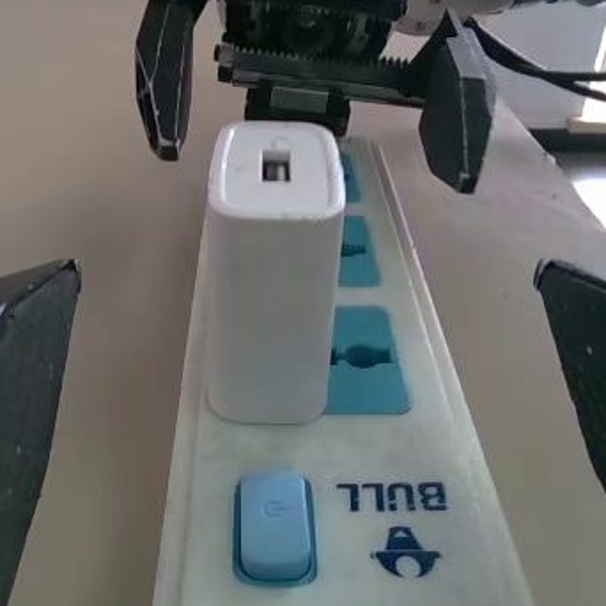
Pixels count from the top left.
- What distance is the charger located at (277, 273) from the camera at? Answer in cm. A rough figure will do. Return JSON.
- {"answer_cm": 12}
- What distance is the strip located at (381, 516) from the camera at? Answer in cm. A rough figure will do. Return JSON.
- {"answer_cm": 12}
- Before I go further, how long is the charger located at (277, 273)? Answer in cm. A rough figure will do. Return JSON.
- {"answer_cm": 6}
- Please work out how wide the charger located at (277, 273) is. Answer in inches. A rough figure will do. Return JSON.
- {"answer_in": 1}
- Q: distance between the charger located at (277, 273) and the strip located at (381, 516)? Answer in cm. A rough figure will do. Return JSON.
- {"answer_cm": 4}
